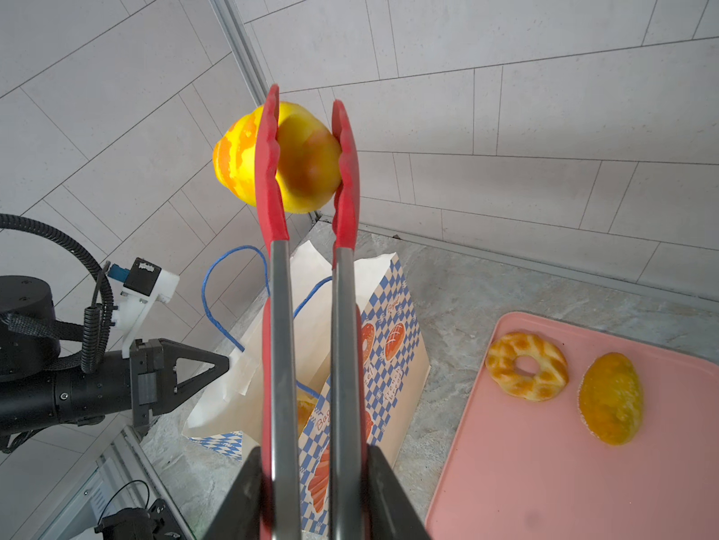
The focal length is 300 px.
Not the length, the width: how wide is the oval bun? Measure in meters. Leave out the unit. 0.079
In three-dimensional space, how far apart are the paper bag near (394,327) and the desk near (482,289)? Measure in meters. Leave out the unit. 0.302
